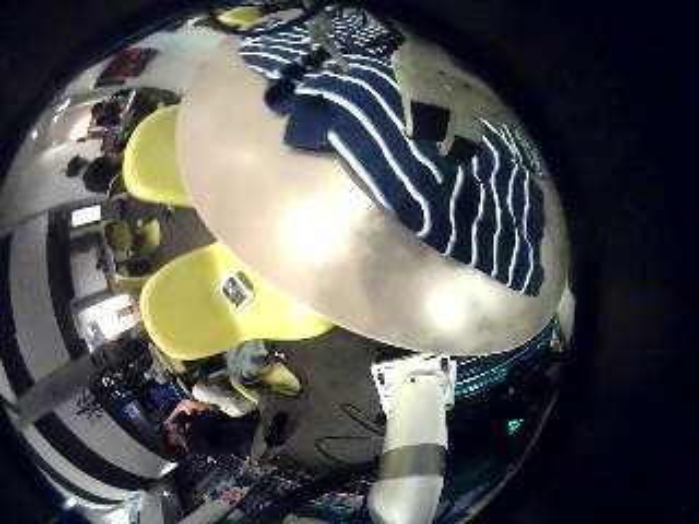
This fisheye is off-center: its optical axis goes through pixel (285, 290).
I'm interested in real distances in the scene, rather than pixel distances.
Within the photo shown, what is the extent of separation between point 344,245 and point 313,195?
0.200 feet

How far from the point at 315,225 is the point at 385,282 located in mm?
91

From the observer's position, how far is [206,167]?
210 millimetres

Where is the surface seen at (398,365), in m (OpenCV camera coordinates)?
(0.173, 0.113, 0.201)

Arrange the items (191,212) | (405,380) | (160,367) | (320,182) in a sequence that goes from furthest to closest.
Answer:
1. (191,212)
2. (160,367)
3. (405,380)
4. (320,182)

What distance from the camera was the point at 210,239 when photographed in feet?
4.837

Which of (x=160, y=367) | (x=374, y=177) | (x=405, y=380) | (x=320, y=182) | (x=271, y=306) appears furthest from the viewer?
(x=160, y=367)

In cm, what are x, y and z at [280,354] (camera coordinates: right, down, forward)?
(-3.1, 56.7, 138.4)

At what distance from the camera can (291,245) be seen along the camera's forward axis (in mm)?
183

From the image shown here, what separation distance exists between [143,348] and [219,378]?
282.8cm

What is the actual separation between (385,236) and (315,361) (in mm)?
1255

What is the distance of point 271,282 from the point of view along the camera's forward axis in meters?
0.213

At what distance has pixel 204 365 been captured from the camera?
160.1 cm

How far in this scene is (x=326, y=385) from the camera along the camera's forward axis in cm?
123.6

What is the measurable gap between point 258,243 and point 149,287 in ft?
1.954

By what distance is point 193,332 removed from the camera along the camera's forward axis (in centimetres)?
63.9

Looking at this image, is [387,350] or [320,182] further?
[387,350]

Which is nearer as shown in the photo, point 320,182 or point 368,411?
point 320,182

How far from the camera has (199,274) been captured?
693mm

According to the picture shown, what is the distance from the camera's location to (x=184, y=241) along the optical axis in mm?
1726

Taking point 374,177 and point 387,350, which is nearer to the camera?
point 374,177

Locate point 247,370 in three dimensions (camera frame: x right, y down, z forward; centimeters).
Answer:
(-23.9, 52.5, 100.1)

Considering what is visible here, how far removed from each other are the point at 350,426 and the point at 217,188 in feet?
6.373
